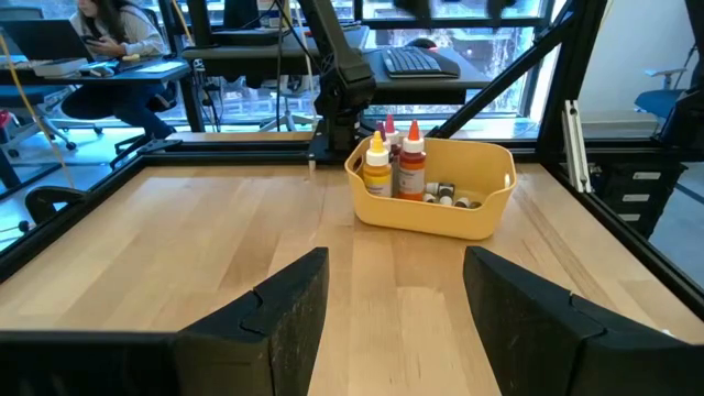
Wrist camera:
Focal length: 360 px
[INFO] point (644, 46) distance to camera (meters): 2.7
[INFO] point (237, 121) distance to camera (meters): 3.1
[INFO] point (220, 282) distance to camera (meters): 0.4
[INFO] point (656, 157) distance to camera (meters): 0.6
